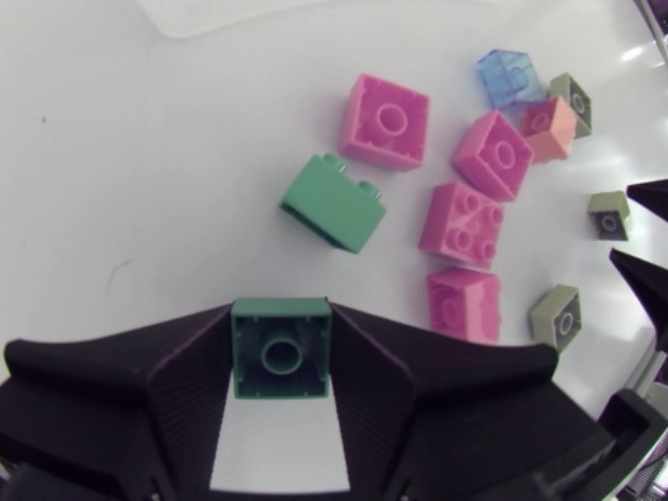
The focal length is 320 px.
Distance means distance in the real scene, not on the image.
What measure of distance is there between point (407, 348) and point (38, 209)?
0.166 m

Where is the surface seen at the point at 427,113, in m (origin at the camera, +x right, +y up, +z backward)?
(0.040, 0.054, -0.117)

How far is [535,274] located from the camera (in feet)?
0.540

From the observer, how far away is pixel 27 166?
3.84 inches

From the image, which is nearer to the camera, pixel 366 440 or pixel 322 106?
pixel 366 440

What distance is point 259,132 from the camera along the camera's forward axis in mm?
124

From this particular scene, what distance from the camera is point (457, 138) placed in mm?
146

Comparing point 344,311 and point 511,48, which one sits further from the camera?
point 511,48

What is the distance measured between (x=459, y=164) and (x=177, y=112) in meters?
0.132

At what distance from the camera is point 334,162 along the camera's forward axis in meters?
0.105

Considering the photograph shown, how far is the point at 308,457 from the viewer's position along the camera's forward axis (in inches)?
5.54

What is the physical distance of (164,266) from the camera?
119mm

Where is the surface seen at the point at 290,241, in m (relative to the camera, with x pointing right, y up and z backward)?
(-0.018, 0.004, -0.131)

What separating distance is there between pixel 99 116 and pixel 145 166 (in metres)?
0.038

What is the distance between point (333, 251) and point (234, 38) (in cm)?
11.0

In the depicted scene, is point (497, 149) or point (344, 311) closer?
point (344, 311)

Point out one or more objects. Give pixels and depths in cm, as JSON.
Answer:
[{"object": "dark green brick", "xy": [281, 354], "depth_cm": 9.5}]

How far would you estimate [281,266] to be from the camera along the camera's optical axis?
0.130 m
